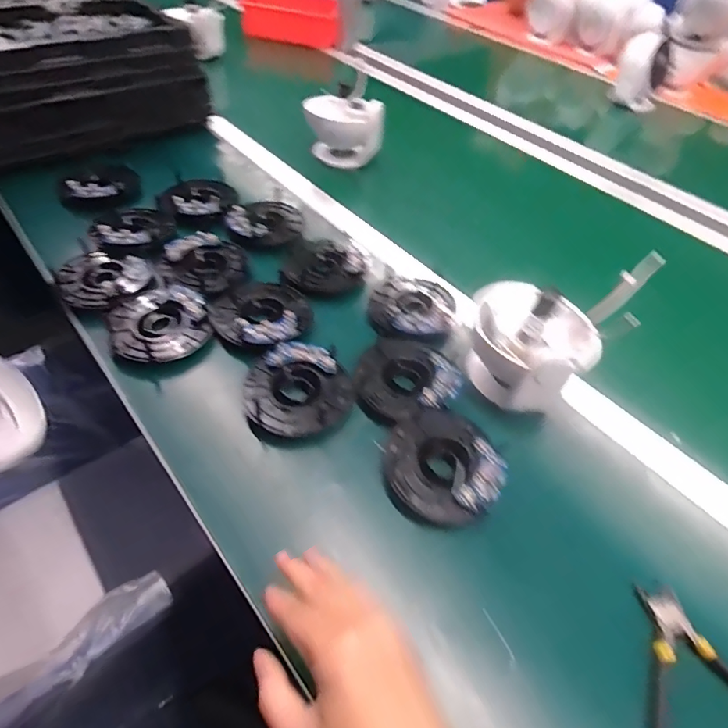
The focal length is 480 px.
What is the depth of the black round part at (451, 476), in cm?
41.9
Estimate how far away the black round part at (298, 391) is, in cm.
45.9
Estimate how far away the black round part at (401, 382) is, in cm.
47.7
